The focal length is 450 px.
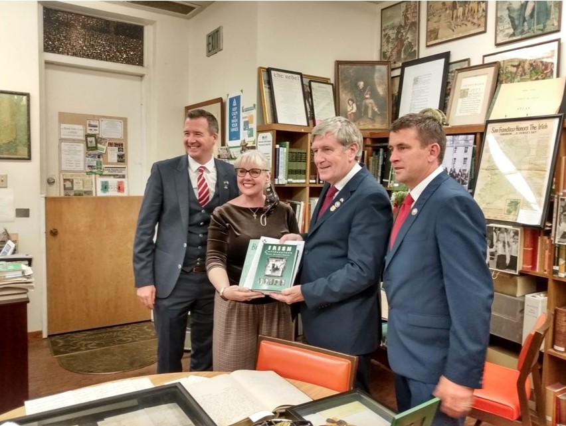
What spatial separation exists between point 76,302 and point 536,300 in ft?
11.7

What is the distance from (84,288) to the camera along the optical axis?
401cm

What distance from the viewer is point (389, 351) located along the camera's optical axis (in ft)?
4.82

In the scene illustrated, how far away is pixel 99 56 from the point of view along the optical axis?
13.1 feet

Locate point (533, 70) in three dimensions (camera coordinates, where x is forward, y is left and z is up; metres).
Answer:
(2.85, -1.58, 0.90)

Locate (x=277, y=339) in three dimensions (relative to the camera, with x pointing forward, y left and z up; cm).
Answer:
(158, 2, -44)

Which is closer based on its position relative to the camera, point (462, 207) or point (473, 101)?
point (462, 207)

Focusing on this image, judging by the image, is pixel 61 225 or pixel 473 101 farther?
pixel 61 225

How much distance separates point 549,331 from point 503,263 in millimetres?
447

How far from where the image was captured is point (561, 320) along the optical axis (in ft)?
8.38

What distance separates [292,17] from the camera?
3.57m

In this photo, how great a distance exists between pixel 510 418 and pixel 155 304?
5.69 ft

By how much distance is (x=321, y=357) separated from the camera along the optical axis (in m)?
1.48

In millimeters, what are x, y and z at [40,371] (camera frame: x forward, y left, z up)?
(3201, 1718, -1123)

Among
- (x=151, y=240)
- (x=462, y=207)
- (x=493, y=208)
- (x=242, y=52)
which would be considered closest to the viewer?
(x=462, y=207)

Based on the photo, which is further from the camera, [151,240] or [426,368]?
[151,240]

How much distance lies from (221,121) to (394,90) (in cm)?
148

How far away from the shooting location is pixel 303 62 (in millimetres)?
3652

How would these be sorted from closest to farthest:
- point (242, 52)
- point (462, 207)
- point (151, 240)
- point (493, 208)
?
point (462, 207) → point (151, 240) → point (493, 208) → point (242, 52)

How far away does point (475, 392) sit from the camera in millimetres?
2076

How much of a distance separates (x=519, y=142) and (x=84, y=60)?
3.48 m

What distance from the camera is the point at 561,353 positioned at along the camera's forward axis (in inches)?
100

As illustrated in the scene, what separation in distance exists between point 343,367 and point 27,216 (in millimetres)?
3192
